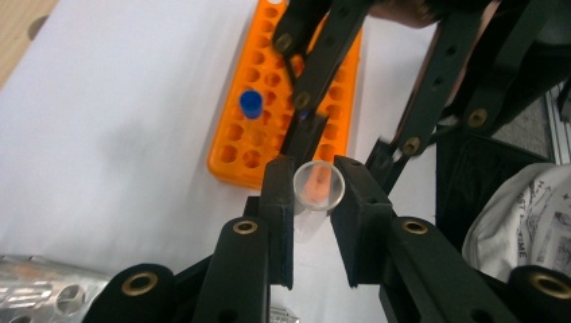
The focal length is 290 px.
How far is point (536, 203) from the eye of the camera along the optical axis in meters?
0.359

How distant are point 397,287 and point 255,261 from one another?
36mm

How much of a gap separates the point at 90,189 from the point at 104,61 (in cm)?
15.9

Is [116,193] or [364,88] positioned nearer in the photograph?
[116,193]

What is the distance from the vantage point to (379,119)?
1.147 feet

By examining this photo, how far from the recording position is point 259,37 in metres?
0.320

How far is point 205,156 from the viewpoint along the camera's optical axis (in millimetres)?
317

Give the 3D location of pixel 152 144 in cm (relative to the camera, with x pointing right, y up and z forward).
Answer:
(-14.4, 1.9, 31.7)

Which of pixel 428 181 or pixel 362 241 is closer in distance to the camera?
pixel 362 241

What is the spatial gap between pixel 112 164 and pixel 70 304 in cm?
14.9

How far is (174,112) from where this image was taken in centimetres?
33.3

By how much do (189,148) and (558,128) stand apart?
4.879 feet

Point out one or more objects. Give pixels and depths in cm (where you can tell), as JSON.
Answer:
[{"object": "orange rack", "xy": [270, 101], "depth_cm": 29.7}, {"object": "clear open tube", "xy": [319, 187]}, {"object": "blue-capped tube", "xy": [249, 104], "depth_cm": 19.6}]

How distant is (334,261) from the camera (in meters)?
0.290

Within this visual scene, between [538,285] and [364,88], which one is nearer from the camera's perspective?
[538,285]

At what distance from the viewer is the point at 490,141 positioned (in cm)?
47.0

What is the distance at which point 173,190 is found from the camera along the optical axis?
11.90 inches

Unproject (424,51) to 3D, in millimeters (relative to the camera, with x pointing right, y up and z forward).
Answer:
(186, 147, 389)
